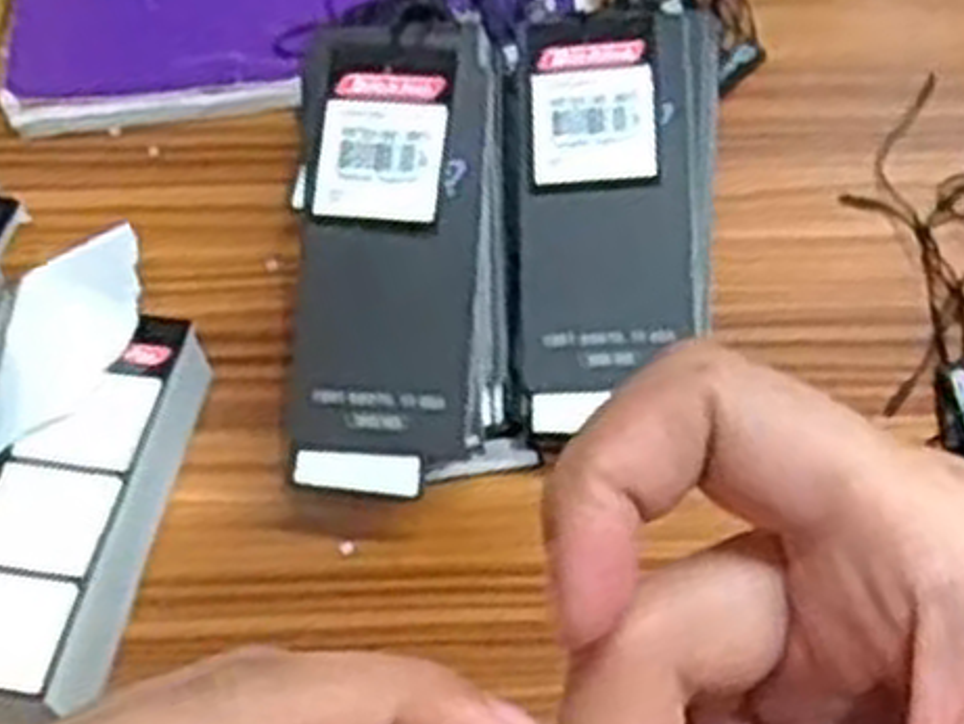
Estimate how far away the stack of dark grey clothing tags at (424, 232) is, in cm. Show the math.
Opposite edges: (374, 27), (415, 499)
Physical size ≈ 13.2 cm
Apparent size = √((415 − 374)² + (499 − 27)²) = 474 px
Focal length ≈ 1650 px
Depth = focal length × physical size / apparent size = 1650 × 13.2 / 474 = 45.9 cm
